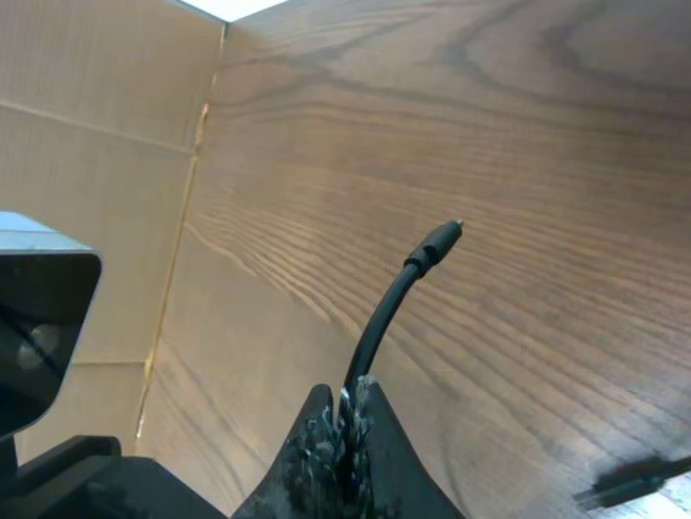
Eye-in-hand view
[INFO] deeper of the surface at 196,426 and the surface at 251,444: the surface at 196,426
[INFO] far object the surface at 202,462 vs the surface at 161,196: the surface at 161,196
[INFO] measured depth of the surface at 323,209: 19.0 inches
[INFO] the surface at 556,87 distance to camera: 11.9 inches
